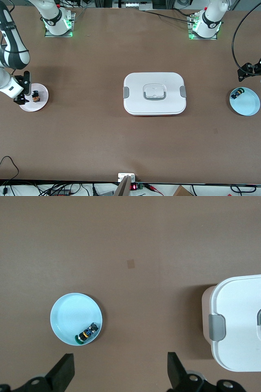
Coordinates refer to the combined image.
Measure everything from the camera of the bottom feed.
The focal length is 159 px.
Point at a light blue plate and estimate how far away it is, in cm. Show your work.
Location: (67, 314)
Endpoints: (76, 292), (76, 345)
Size in pixels = 345 - 292 = 53 px
Physical size ≈ 18.3 cm
Distance from the camera = focal length × physical size / size in pixels = 159 × 18.3 / 53 = 54.9 cm
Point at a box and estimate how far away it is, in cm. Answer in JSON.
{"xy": [240, 323], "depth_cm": 38.2}
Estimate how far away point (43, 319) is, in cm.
57.2
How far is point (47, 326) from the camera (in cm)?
57.2
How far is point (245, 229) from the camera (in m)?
0.504
